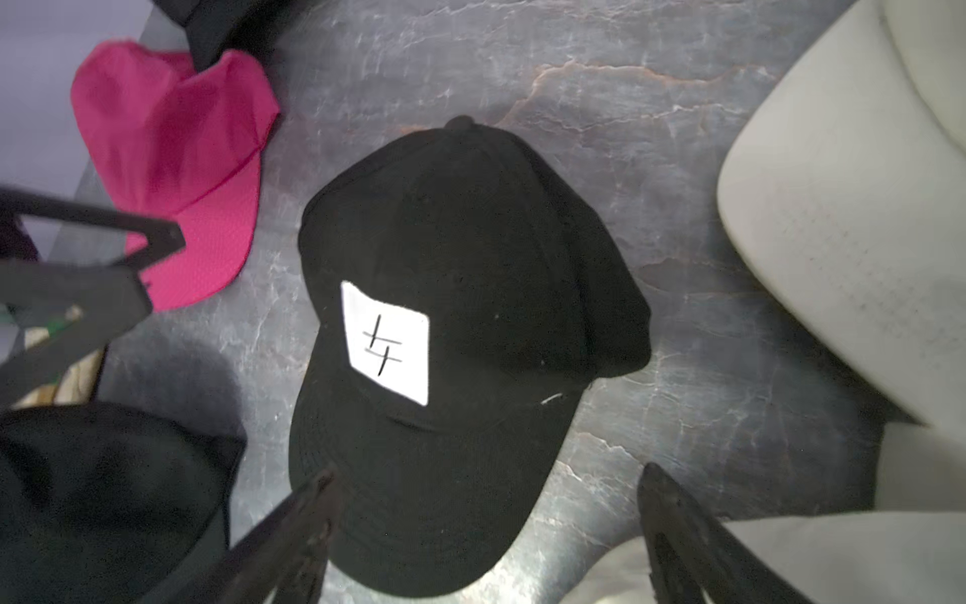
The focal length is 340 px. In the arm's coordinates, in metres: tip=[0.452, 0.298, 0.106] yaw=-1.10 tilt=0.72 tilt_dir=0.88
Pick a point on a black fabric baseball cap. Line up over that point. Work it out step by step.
Black fabric baseball cap: pixel (478, 300)
Where the gripper would land: (540, 432)
Error right in the image ≈ -0.012 m
Error up in the image ≈ 0.054 m
Image right, in the arm's axes = (cos(yaw), sin(yaw)) = (cos(-1.10), sin(-1.10)) = (0.454, -0.891)
Image up, in the arm's axes = (-sin(yaw), cos(yaw)) = (0.891, 0.454)
Move = error right · image right + error up · image up = -0.012 · (0.454, -0.891) + 0.054 · (0.891, 0.454) = (0.043, 0.035) m
New position = tip + move = (0.452, 0.298) + (0.043, 0.035) = (0.495, 0.333) m
Length of the move = √(0.043² + 0.035²) = 0.055 m
Lined up before the move (within 0.02 m)? 0.055 ≥ 0.02, so no
